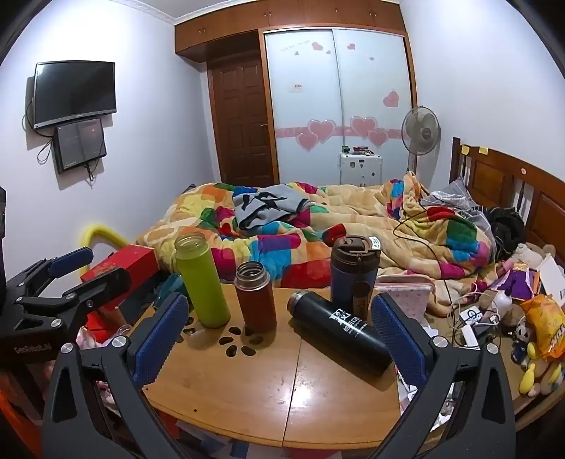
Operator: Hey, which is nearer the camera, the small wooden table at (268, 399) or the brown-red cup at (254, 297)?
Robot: the small wooden table
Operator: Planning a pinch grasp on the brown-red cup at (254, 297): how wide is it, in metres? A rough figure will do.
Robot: around 0.06 m
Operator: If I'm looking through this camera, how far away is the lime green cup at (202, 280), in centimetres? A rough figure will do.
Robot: around 34 cm
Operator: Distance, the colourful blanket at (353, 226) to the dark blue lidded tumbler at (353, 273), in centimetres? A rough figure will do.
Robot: around 45 cm
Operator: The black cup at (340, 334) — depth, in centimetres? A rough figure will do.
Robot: around 30 cm
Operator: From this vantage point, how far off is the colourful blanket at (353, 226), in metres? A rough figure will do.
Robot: around 0.73 m
